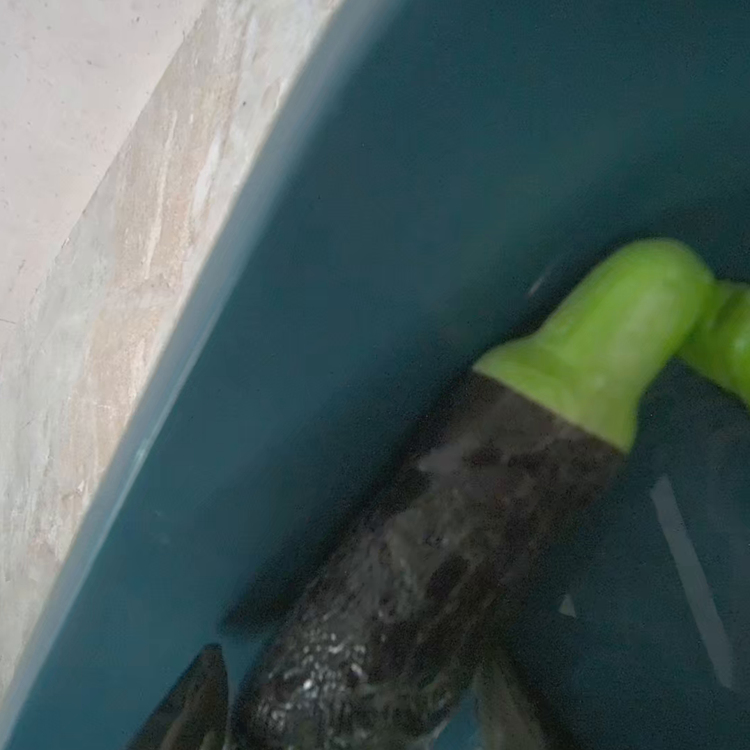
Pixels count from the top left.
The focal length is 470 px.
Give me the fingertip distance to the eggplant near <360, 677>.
2.8 centimeters
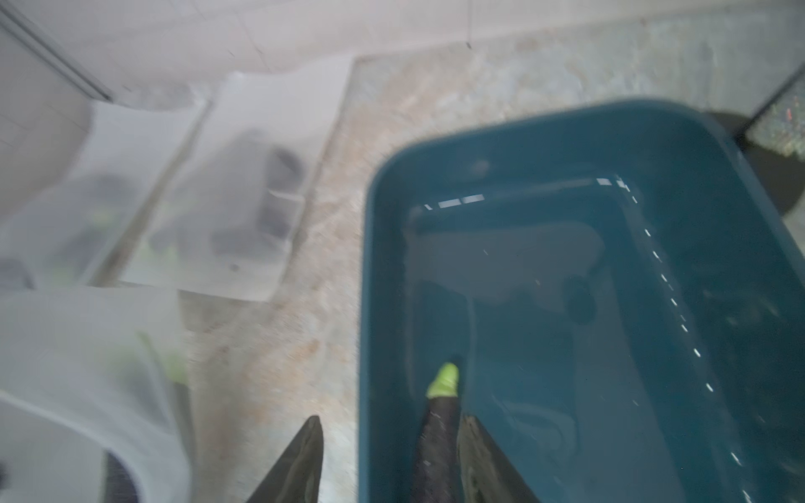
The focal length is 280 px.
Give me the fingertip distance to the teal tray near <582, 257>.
22.9 centimeters
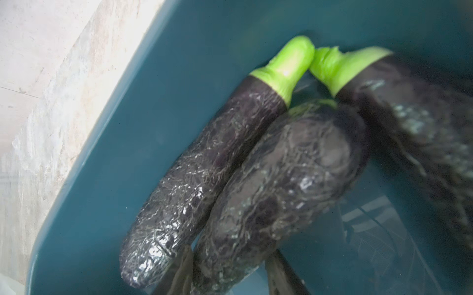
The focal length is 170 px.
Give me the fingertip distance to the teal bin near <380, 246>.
7.8 centimeters
